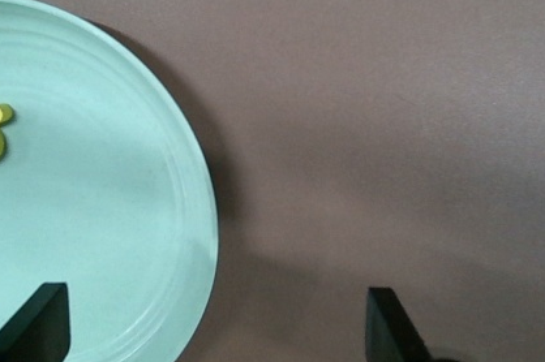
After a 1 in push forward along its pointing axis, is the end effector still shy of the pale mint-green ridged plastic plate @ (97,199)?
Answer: Yes
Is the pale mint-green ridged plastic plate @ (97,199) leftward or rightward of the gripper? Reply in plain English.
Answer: In the photo, the pale mint-green ridged plastic plate @ (97,199) is found to the left of the gripper.
